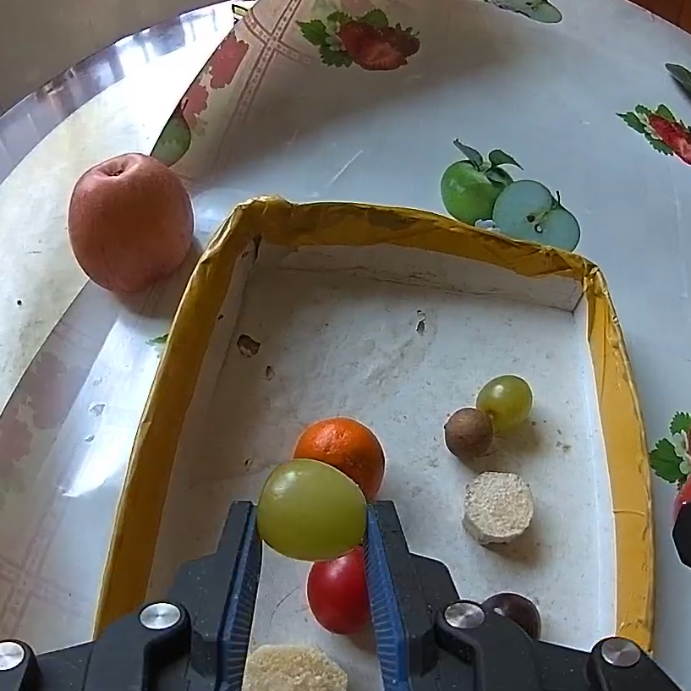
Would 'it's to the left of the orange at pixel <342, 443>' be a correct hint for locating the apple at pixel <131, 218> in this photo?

yes

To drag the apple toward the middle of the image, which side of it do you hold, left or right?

right

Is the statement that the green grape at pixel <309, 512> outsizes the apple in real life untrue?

yes

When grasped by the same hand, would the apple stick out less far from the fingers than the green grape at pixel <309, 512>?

no

